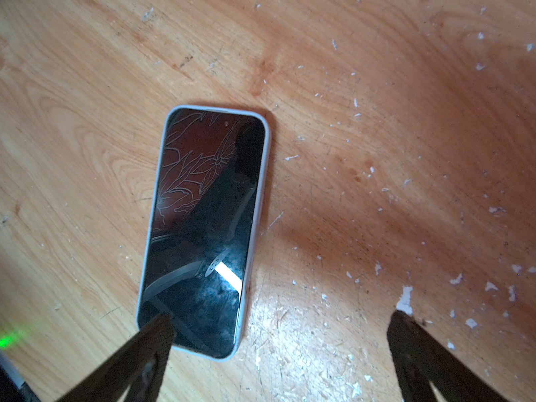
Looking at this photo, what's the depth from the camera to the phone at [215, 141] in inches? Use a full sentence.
The z-distance from the camera to the phone at [215, 141] is 5.8 in.
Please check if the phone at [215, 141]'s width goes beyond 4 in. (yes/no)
no
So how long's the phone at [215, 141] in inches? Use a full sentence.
The maximum extent of the phone at [215, 141] is roughly 5.9 in.
